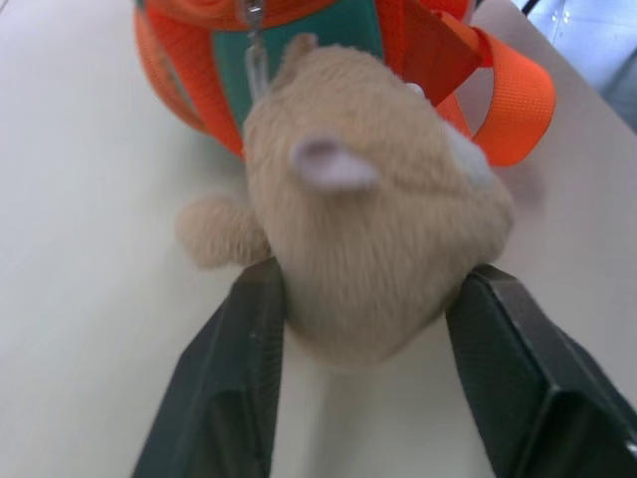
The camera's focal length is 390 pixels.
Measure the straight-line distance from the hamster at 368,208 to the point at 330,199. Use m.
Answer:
approx. 0.008 meters
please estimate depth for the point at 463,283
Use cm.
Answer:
approx. 8.3 centimeters
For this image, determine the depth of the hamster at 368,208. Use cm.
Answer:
approx. 7.7 centimeters
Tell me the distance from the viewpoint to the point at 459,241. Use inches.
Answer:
approx. 3.1 inches
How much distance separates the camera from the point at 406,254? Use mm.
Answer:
approx. 77 millimeters
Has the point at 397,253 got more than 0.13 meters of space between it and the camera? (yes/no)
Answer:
no
